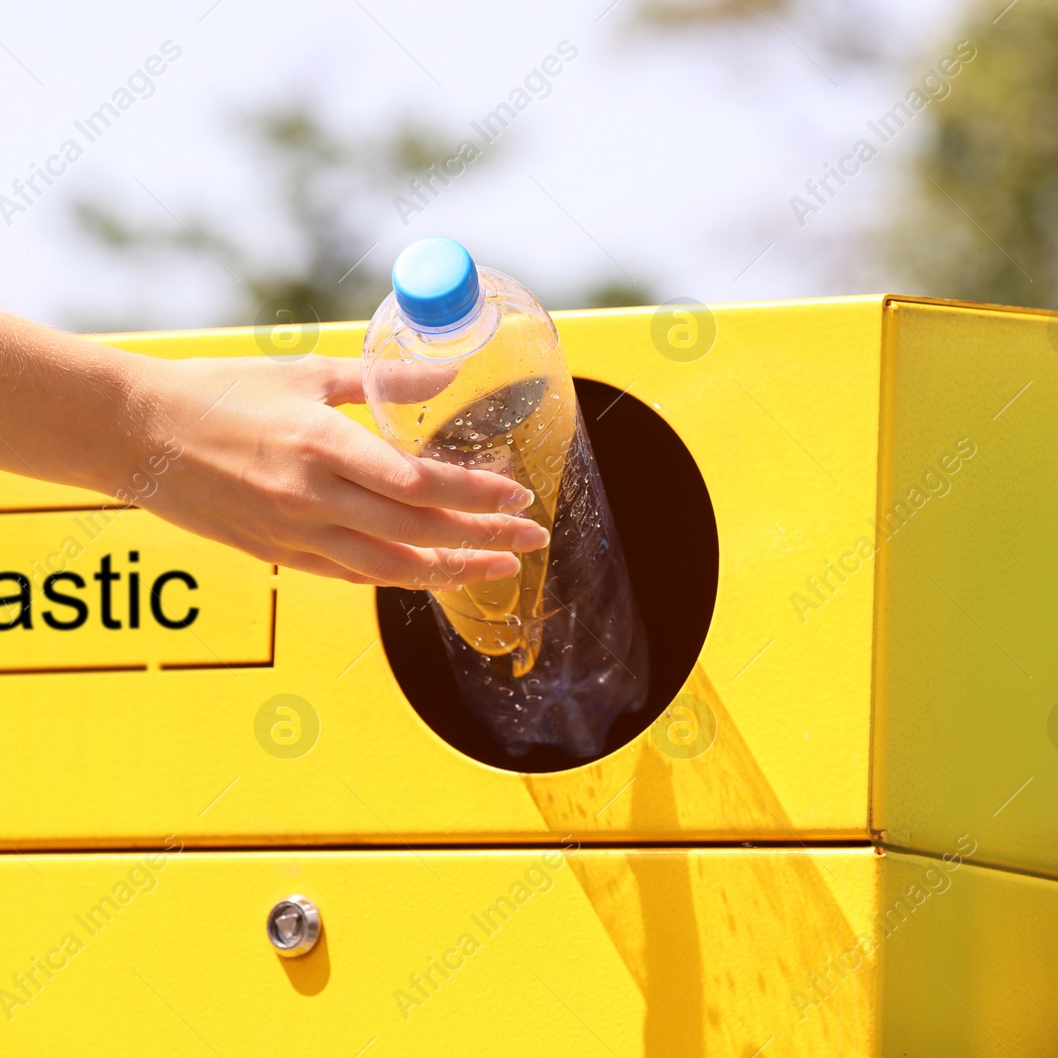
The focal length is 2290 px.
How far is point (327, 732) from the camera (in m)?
0.855
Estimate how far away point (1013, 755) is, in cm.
83.3
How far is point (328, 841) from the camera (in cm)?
84.7
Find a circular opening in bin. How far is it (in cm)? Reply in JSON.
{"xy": [652, 573], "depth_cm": 91.0}
